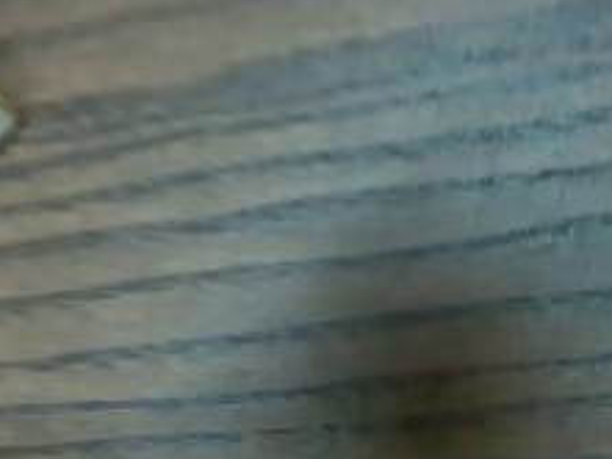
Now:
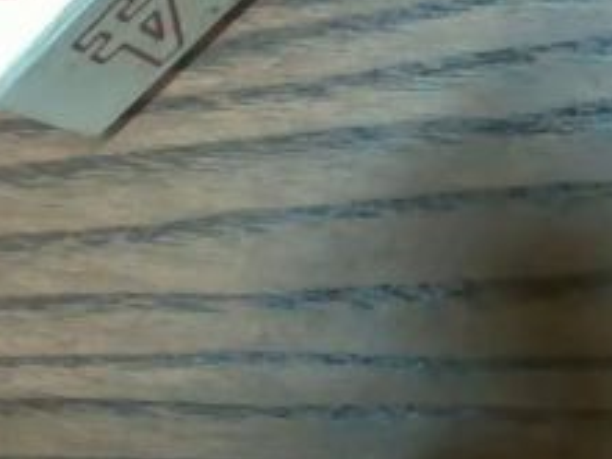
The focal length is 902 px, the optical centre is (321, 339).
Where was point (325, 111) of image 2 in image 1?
[67, 221]
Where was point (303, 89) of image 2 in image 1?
[50, 206]
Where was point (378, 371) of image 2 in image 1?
[119, 414]
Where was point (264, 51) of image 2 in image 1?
[19, 178]
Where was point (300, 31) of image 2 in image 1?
[44, 163]
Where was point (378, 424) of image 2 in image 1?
[122, 454]
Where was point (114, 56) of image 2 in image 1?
out of view
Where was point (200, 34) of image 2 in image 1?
out of view
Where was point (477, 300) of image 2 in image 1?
[188, 355]
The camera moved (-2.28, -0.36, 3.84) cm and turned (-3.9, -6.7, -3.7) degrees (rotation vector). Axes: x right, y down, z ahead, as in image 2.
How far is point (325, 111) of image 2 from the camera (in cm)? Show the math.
In image 1: (67, 221)
Lens distortion: small
Corrected for the turn = (67, 221) rotated by (3.9, 6.7, 3.7) degrees = (185, 149)
Disparity in x = 185 - 325 = -140 px
Pixels from centre = 185 - 321 = -136 px
Depth = (focal length · move right - pixels from centre · move ahead) / disparity = (902 · (-2.28) - (-136) · 3.84) / (-140) = (-2056.56 - (-522.24)) / (-140) = -1534.32 / (-140) = 11.0 cm
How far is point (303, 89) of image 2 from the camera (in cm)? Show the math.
In image 1: (50, 206)
Lens distortion: small
Corrected for the turn = (50, 206) rotated by (3.9, 6.7, 3.7) degrees = (170, 133)
Disparity in x = 170 - 303 = -133 px
Pixels from centre = 170 - 321 = -151 px
Depth = (focal length · move right - pixels from centre · move ahead) / disparity = (902 · (-2.28) - (-151) · 3.84) / (-133) = (-2056.56 - (-579.84)) / (-133) = -1476.72 / (-133) = 11.1 cm
